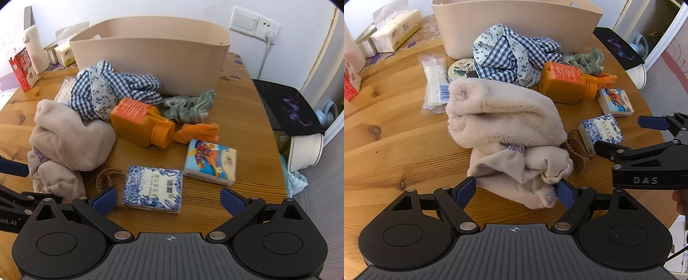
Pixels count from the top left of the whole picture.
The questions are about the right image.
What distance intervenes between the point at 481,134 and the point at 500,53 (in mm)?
105

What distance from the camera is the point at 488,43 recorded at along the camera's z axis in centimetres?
16.9

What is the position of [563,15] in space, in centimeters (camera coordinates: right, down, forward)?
(7.1, -18.7, 17.8)

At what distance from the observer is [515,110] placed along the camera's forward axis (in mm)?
127

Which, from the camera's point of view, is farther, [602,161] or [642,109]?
[642,109]

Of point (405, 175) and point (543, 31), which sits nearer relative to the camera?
point (405, 175)

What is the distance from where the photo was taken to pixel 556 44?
0.20 m

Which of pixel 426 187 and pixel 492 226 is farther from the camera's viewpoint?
pixel 426 187

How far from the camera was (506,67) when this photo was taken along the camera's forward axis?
181mm

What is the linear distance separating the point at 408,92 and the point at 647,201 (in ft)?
1.45

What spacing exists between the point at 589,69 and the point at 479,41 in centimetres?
18.5

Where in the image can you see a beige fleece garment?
(507, 127)

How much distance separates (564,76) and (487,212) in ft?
0.62

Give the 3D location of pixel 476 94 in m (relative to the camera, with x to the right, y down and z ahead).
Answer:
(-0.034, -0.041, 0.133)

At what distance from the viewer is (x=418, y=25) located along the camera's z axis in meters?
0.28

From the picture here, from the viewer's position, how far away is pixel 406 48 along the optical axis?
0.863ft

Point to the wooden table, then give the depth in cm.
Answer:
(394, 150), 18.0 cm

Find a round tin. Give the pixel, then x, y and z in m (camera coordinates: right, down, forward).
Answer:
(461, 69), at (-0.082, -0.109, 0.217)

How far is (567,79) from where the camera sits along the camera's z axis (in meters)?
0.19

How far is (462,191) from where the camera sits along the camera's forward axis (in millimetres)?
109

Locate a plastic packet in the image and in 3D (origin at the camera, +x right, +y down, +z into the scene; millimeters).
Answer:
(435, 84), at (-116, -82, 204)
